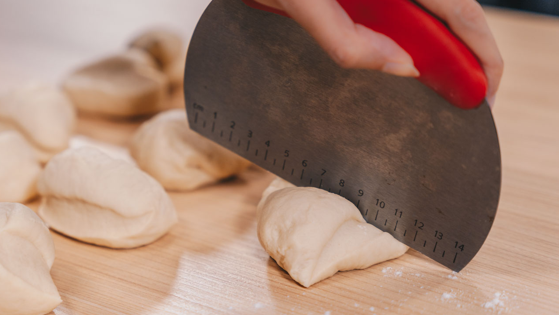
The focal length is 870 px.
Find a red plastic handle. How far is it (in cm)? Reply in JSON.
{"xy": [411, 37], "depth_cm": 35.9}
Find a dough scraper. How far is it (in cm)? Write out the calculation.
Position in the image: (355, 116)
Edges: (195, 32), (497, 192)
Size in pixels = √((497 - 195)² + (192 - 32)²) = 342 px
Real size ≈ 15.6 cm
Depth = focal length · real size / size in pixels = 870 · 15.6 / 342 = 39.7 cm
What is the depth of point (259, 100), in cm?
42.3
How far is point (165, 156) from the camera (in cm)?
45.6
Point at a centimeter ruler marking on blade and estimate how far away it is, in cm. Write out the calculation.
Position in the image: (333, 184)
Edges: (195, 114), (461, 251)
Size in pixels = √((461 - 195)² + (251 - 114)²) = 299 px
Real size ≈ 14.1 cm
Depth = focal length · real size / size in pixels = 870 · 14.1 / 299 = 41.0 cm
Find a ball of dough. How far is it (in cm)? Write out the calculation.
Position in the image: (319, 233)
Edges: (257, 213), (400, 254)
Size in pixels = √((400 - 257)² + (254 - 213)²) = 149 px
Real size ≈ 6.6 cm
Depth = focal length · real size / size in pixels = 870 · 6.6 / 149 = 38.5 cm
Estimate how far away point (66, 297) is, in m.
0.382
